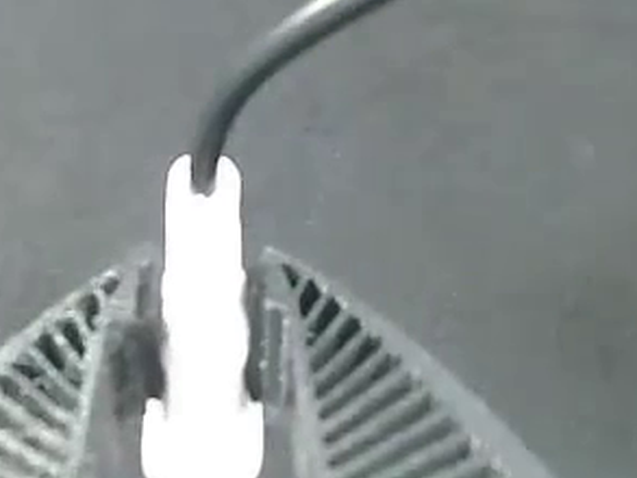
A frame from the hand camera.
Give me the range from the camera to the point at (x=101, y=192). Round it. 28 cm
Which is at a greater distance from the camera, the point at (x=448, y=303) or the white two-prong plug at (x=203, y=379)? the point at (x=448, y=303)
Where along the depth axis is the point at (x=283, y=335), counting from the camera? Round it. 12 cm
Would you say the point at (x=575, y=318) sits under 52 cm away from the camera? yes
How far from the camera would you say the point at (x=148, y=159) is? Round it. 28 cm
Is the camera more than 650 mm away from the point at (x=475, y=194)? no
